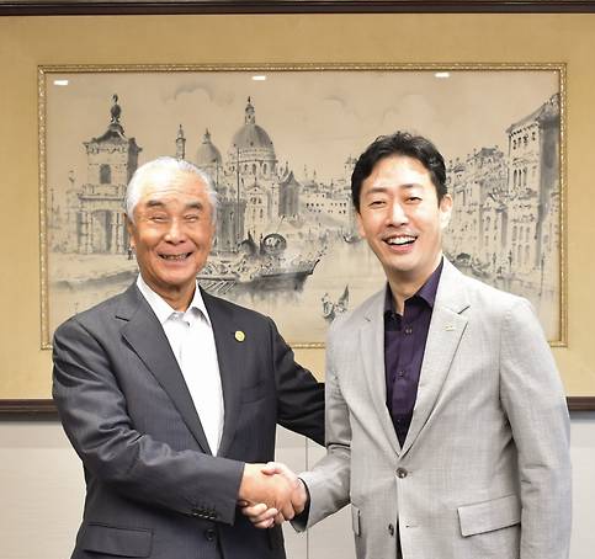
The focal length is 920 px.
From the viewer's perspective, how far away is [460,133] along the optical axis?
280cm

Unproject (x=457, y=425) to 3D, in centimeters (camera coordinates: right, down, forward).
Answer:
(31, 28, 179)

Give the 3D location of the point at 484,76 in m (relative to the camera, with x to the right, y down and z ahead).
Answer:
(0.56, -0.61, 2.79)

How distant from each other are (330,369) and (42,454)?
1158 millimetres

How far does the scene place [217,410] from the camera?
1.99 m

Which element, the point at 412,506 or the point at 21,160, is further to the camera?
the point at 21,160

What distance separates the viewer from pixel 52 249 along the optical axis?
2.79 meters

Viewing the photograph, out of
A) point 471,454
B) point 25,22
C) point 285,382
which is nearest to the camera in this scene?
point 471,454

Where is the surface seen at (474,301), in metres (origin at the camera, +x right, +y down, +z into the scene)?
(0.36, 0.04, 1.85)

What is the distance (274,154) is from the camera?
280cm

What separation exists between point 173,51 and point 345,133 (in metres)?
0.57

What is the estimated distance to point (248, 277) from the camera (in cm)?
280

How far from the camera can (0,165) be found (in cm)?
277

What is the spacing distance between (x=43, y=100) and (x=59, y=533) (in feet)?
4.30

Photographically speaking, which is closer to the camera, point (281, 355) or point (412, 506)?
point (412, 506)

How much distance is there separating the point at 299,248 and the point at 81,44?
0.88 metres

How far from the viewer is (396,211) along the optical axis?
73.9 inches

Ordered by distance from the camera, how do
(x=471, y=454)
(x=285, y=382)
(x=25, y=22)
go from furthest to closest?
(x=25, y=22)
(x=285, y=382)
(x=471, y=454)

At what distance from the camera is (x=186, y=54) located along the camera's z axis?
2.78 meters

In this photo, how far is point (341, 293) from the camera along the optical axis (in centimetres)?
280

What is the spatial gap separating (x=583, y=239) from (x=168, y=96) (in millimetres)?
1314

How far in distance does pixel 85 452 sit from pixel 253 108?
1298 mm
